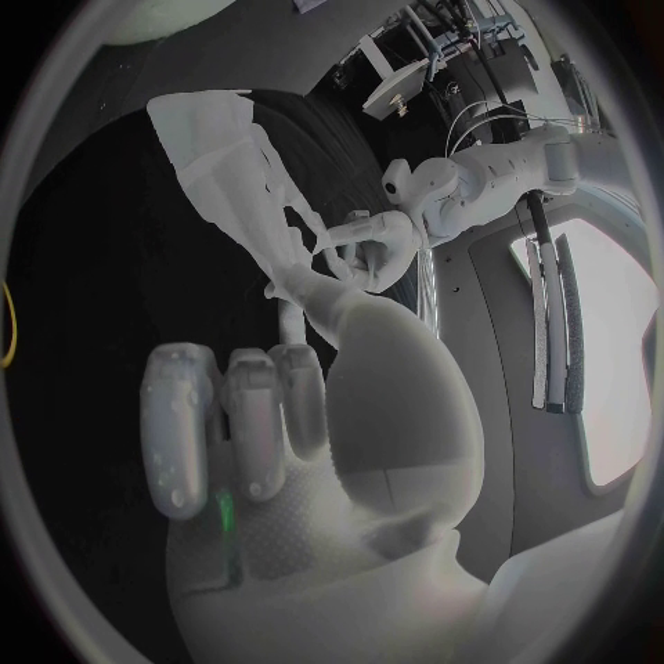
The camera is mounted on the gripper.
* **the spot at pixel (372, 144)/the spot at pixel (197, 233) farther from lens:** spot at pixel (372, 144)
* **the spot at pixel (428, 282) → the spot at pixel (336, 216) length (meters):** 1.64
* **the spot at pixel (428, 282) camera distance (meters):** 2.09
* **which nearer the spot at pixel (371, 161) vs the spot at pixel (489, 386):** spot at pixel (489, 386)
* **distant one of the spot at pixel (336, 216), the spot at pixel (430, 309):** spot at pixel (430, 309)
